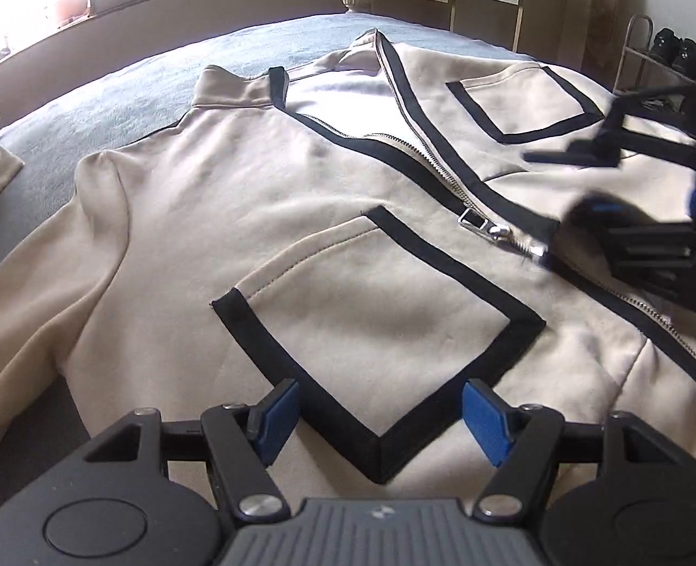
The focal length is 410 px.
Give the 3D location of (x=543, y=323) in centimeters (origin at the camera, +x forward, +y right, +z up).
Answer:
(18.3, 9.6, -2.0)

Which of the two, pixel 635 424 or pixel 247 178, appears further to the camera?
pixel 247 178

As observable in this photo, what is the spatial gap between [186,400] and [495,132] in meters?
0.308

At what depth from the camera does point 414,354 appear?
17.6 cm

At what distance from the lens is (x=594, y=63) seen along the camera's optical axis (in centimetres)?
109.0

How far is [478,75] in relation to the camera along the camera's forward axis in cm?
38.2

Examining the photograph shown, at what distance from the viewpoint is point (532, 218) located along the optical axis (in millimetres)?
219

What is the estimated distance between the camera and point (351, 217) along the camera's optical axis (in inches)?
9.61

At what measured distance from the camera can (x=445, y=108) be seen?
35.4 cm

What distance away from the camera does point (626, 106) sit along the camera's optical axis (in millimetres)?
165

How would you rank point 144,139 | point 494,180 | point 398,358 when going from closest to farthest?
point 398,358
point 494,180
point 144,139

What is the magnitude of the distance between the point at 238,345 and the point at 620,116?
0.761 ft

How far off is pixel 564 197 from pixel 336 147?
17.0 centimetres

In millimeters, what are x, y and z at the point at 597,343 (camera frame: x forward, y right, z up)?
(172, 123, -30)

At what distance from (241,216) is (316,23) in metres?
0.694

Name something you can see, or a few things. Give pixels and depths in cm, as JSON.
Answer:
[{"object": "grey-blue bed cover", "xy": [161, 62], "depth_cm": 63.8}]

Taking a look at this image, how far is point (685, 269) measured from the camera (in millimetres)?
161

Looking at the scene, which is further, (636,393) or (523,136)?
(523,136)
